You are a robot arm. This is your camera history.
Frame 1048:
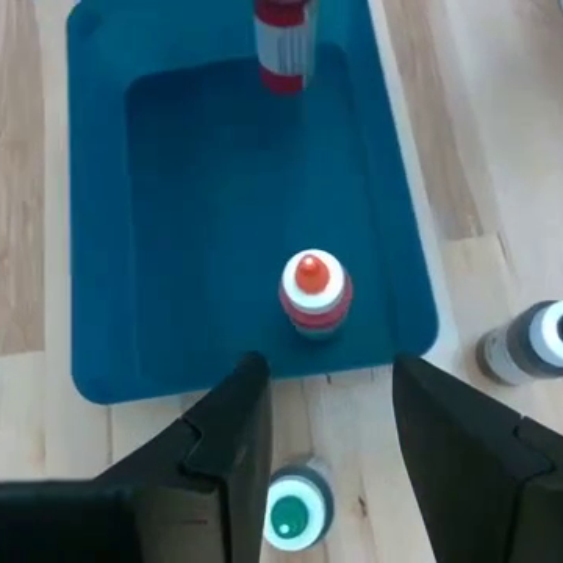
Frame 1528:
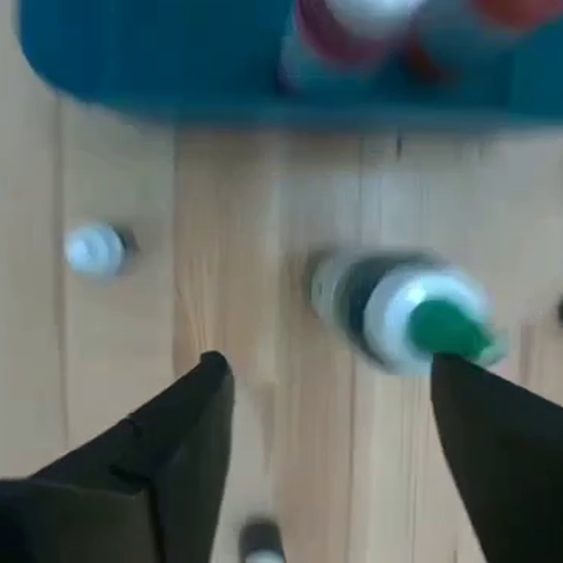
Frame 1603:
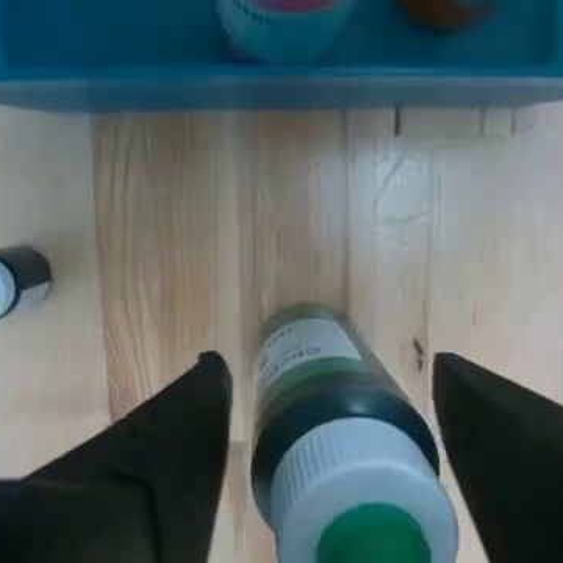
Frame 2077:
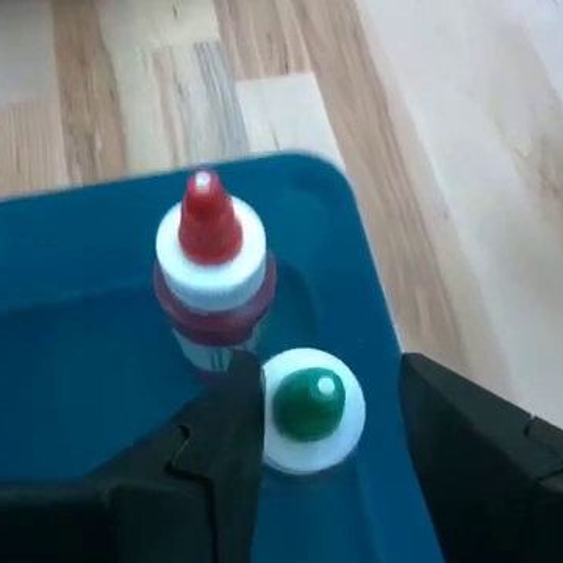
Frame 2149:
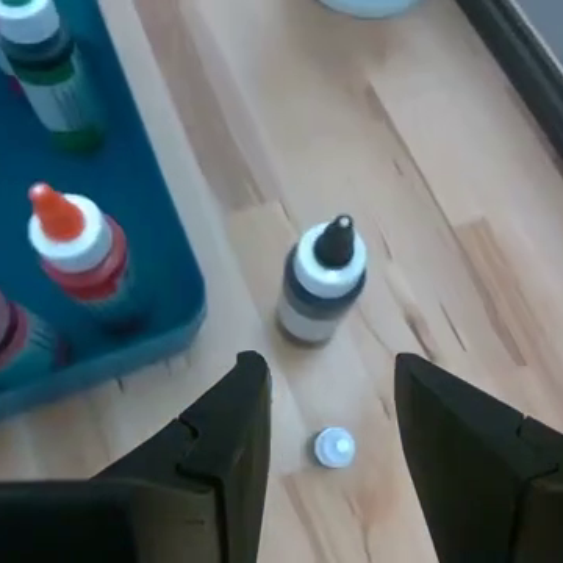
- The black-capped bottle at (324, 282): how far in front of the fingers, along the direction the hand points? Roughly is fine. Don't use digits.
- eight centimetres
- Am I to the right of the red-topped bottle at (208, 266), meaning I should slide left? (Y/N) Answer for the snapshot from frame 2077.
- Y
